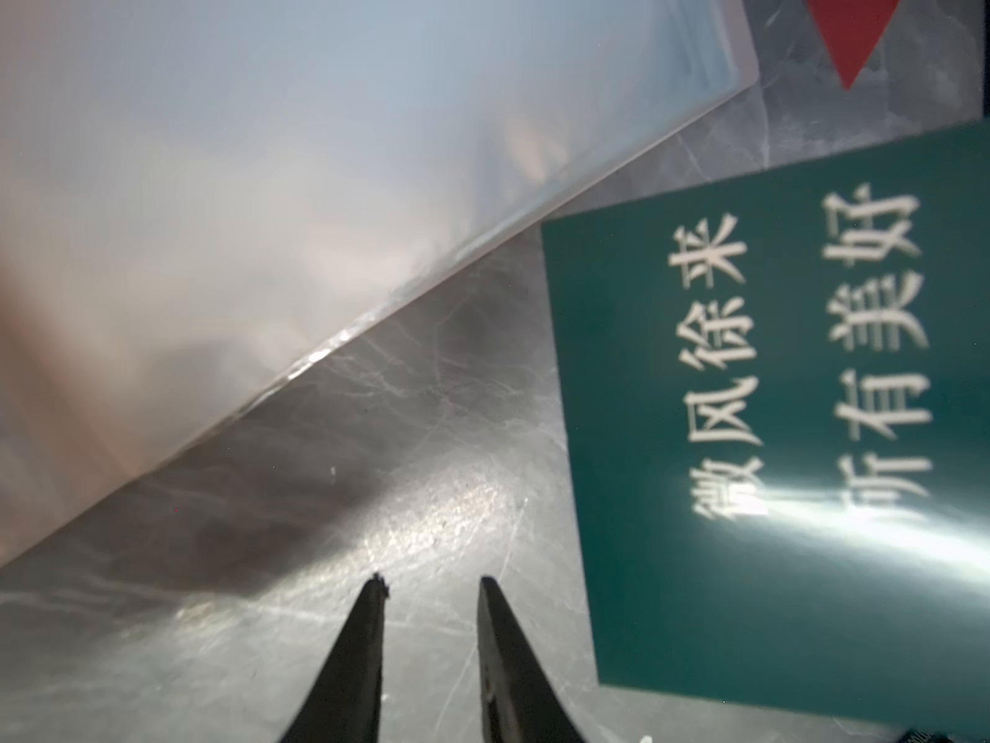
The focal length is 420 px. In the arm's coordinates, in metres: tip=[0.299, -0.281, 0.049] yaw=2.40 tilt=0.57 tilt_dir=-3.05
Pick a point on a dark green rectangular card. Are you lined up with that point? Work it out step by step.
Dark green rectangular card: pixel (799, 318)
Going straight down, the gripper lands at: (393, 541)
Error right in the image ≈ 0.046 m
Error up in the image ≈ 0.059 m
Image right, in the arm's axes = (cos(yaw), sin(yaw)) = (cos(2.40), sin(2.40)) = (-0.737, 0.675)
Image up, in the arm's axes = (-sin(yaw), cos(yaw)) = (-0.675, -0.737)
Move = error right × image right + error up × image up = 0.046 × (-0.737, 0.675) + 0.059 × (-0.675, -0.737) = (-0.074, -0.012) m
Target = tip + move = (0.299, -0.281) + (-0.074, -0.012) = (0.225, -0.293) m
Length of the move = √((-0.074)² + (-0.012)²) = 0.075 m
Lined up (within 0.02 m)? 0.075 ≥ 0.02, so no
